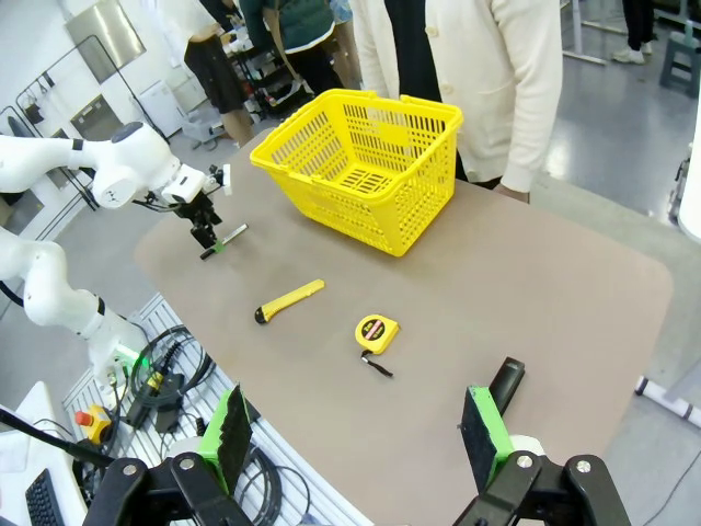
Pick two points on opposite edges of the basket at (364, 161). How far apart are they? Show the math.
Actual span ≈ 27.6 cm
Opposite edges: (328, 226), (385, 100)
Apparent span = √((385 - 328)² + (226 - 100)²) = 138 px
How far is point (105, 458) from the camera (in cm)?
59.6
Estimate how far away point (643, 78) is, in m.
2.222
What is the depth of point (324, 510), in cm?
61.7
